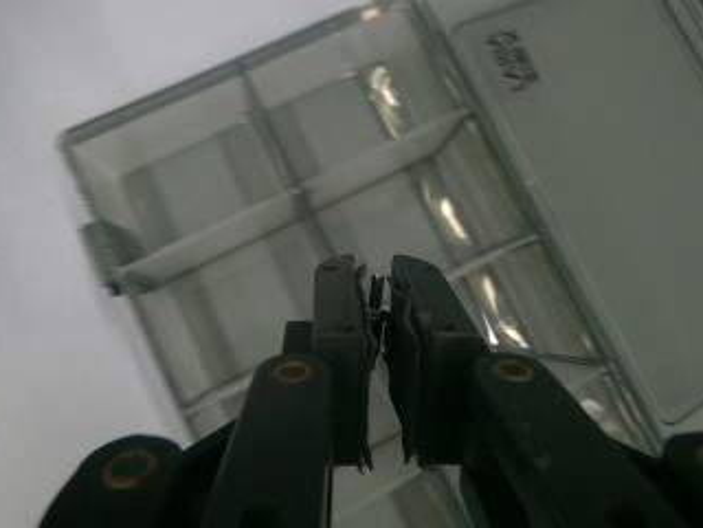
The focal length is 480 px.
Distance of pixel (56, 124) from the lens? Give it in millimeters. Leave out the unit.
192
If you measured straight from pixel (233, 97) to pixel (458, 27) with a ruler, what would you get? Give it in millimeters. Leave out the unit.
92
how far away is pixel (238, 31) from the camera in this shot
Give it in millimeters. Leave out the unit.
203
distance from camera to pixel (458, 27)? Give it in millimeters. Leave out the unit.
188
What's the camera's distance to pixel (282, 247)? Give it in millimeters. Leave out the unit.
193
How far away does pixel (356, 166) sit from the point where this was shot? Give it in millimeters. Leave out the unit.
162
Estimate depth: pixel (460, 130). Give it in millimeters. Leave out the unit.
182
